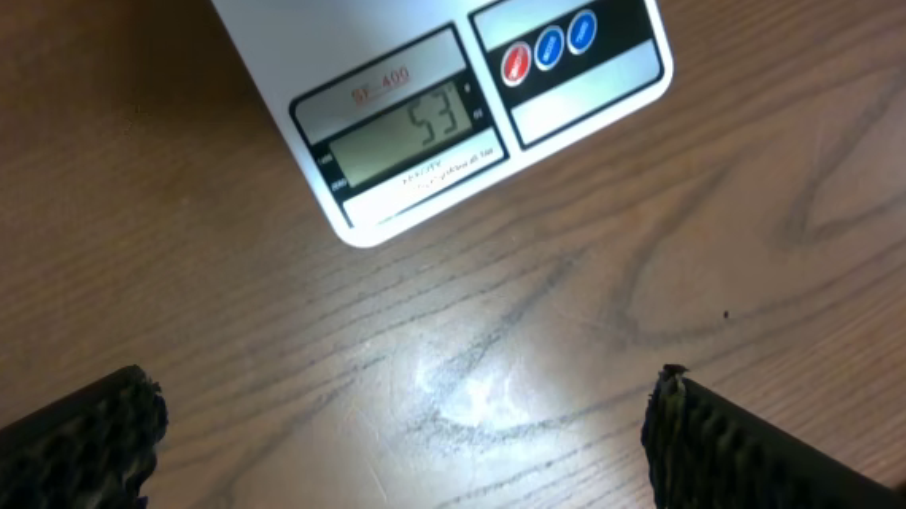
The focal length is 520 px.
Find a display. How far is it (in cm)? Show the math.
Location: (426, 124)
Edge pixels: (341, 166), (463, 105)
Size in the image = √((463 - 341)² + (166 - 105)²) = 136 px
Actual size ≈ 5.1 cm
Distance from the camera = focal length × actual size / size in the image = 520 × 5.1 / 136 = 19.5 cm
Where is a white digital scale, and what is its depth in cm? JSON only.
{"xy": [447, 53], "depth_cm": 18.8}
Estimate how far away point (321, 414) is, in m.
0.22
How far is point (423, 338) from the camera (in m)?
0.22
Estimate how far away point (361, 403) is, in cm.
22.0
